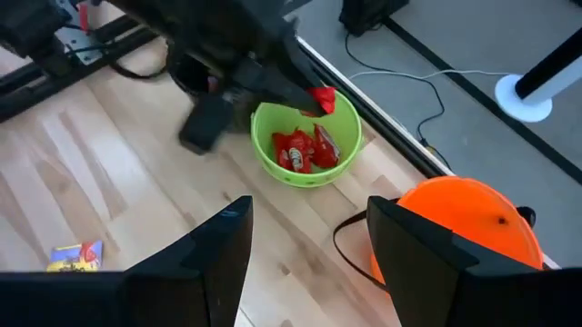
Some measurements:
Q1. what's the real distance pixel <126, 227> to pixel <550, 125>
A) 4.214 m
B) 1.986 m
C) 0.936 m
A1. B

Q2. Tell me the distance between pixel <98, 19> and pixel <139, 56>.
A) 0.091 m
B) 0.133 m
C) 0.194 m
D) 0.062 m
A2. B

Q3. How far back is pixel <98, 19> relative to pixel <126, 227>, as seen by the camera?
A) 0.150 m
B) 0.097 m
C) 0.062 m
D) 0.234 m
A3. A

Q4. what is distance of pixel <139, 56> to the camera
A) 0.160 m
B) 0.306 m
C) 1.117 m
D) 0.585 m
A4. D

